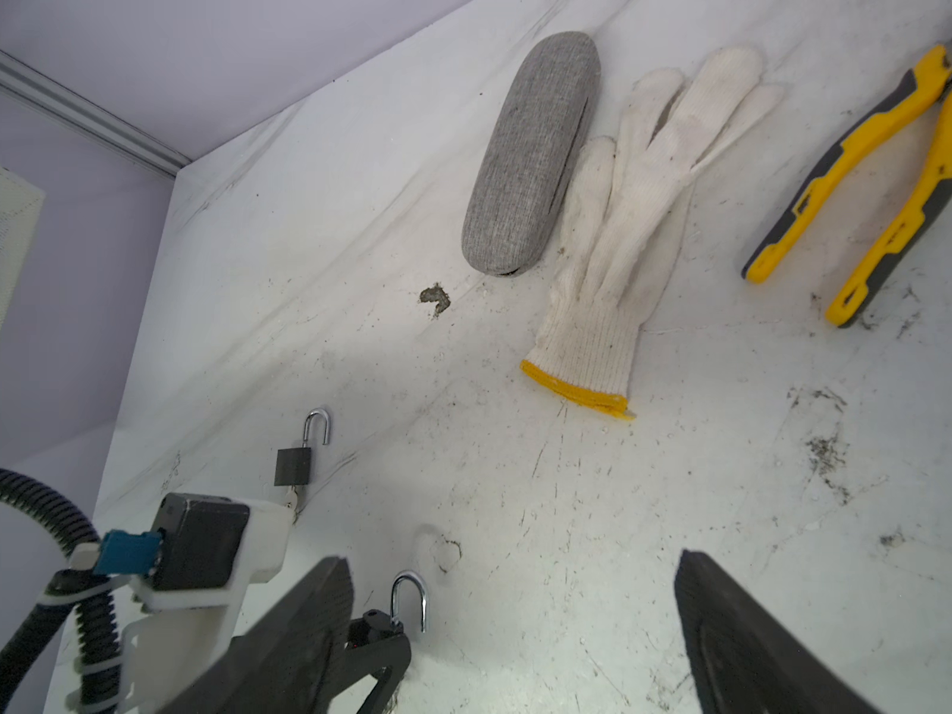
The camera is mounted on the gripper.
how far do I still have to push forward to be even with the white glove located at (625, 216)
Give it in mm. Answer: The remaining forward travel before the fingers are even with the white glove located at (625, 216) is 171 millimeters.
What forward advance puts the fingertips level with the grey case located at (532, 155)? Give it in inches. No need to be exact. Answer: To be level with the grey case located at (532, 155), the gripper must still advance 8 inches.
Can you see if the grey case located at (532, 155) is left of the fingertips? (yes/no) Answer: no
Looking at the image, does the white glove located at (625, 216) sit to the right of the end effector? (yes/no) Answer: yes
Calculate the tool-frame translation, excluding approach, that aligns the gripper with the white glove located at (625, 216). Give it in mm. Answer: In the end effector's frame, pointing the fingers straight at the white glove located at (625, 216) calls for a shift of 68 millimeters to the right and 47 millimeters up.
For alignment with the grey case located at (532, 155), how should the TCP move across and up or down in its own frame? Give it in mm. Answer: The alignment correction needed for the grey case located at (532, 155) in gripper coordinates is 18 millimeters to the right and 74 millimeters up.
